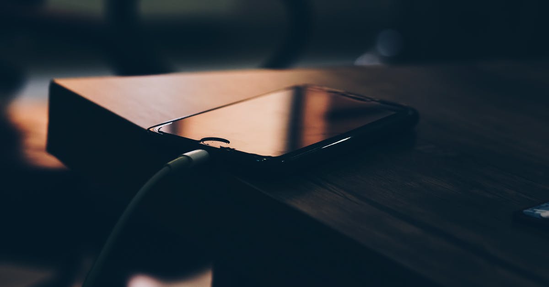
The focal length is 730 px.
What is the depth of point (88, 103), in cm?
40.4
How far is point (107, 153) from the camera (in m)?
0.393
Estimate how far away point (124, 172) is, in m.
0.383
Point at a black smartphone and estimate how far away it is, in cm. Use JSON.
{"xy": [290, 126], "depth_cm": 36.1}
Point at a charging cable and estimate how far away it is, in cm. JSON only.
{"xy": [136, 201], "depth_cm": 31.0}
